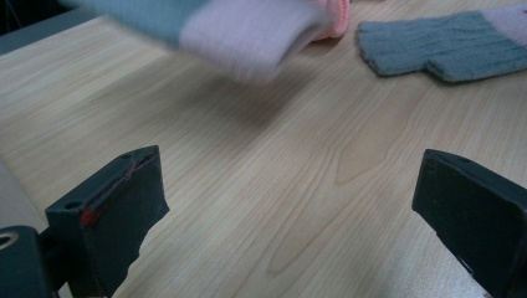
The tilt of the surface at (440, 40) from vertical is 85 deg.
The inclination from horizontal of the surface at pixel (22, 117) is 0 deg.
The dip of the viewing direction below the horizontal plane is 45 deg.
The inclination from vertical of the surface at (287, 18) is 60 deg.
